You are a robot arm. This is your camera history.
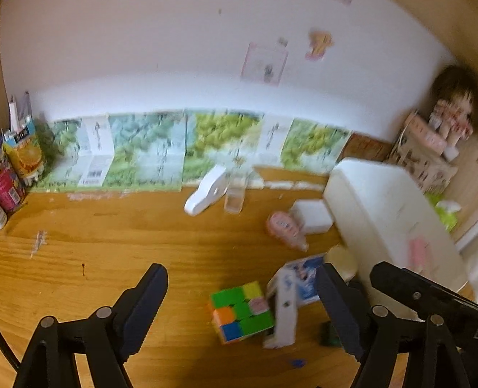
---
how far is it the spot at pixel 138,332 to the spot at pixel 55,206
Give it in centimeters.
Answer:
37.4 cm
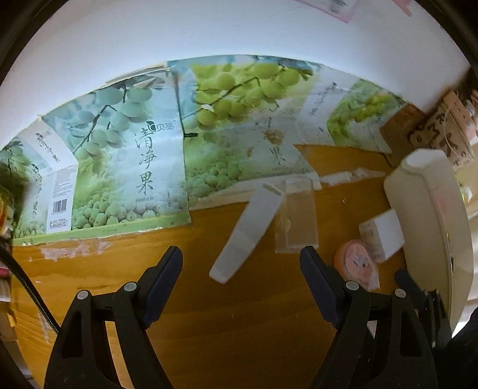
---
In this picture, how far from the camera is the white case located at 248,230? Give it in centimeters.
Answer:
12.9 cm
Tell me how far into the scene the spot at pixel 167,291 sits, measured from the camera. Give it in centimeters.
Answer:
8.5 cm
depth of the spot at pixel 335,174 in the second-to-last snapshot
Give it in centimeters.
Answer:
37.2 cm
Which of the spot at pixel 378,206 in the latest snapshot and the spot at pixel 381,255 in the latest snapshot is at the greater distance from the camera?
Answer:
The spot at pixel 378,206 in the latest snapshot
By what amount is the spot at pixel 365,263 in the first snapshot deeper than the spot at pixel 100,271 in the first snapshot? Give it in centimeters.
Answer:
4.2 cm
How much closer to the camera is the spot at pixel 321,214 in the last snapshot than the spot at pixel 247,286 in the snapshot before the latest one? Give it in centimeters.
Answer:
3.0 cm
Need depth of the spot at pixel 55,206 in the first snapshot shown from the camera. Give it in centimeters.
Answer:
30.1 cm
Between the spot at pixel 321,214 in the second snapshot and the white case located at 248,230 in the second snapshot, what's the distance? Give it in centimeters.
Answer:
10.8 cm
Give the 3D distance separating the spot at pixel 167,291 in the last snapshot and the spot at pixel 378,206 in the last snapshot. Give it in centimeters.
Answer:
27.3 cm
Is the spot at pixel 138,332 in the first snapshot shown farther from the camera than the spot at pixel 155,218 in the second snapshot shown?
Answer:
No
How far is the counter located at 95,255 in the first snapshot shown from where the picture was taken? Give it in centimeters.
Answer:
26.3 cm
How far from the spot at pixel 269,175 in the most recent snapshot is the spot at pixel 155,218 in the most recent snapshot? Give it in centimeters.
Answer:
12.8 cm
